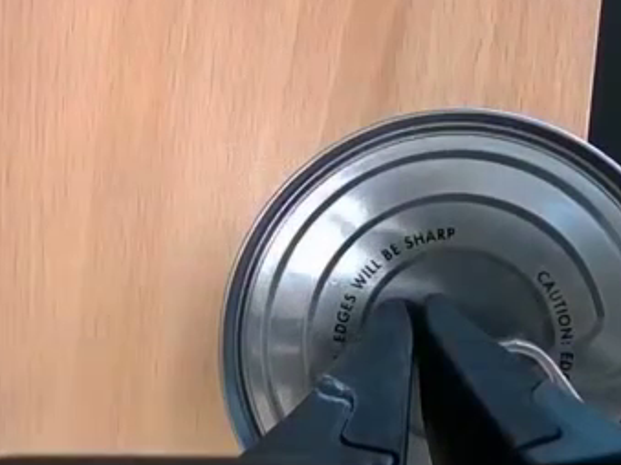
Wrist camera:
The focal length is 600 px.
Give me the range from the camera to the spot at x=79, y=440. No need to be exact.
Answer:
About 18 cm
Give me the range from the camera to the spot at x=92, y=167. No need to be exact.
Answer:
About 18 cm
Give me the range from the camera to the spot at x=272, y=145. No need to be exact.
Answer:
About 17 cm
Give me the range from the camera to the spot at x=10, y=96. No need to be exact.
Answer:
About 18 cm
Give me the range from the camera to the spot at x=140, y=352. No need to be exact.
Answer:
About 18 cm
Give me the range from the camera to the spot at x=268, y=75. No need to be exact.
Answer:
About 17 cm
Distance from the spot at x=10, y=96 to the spot at x=79, y=440? No need to be exact.
Answer:
About 10 cm
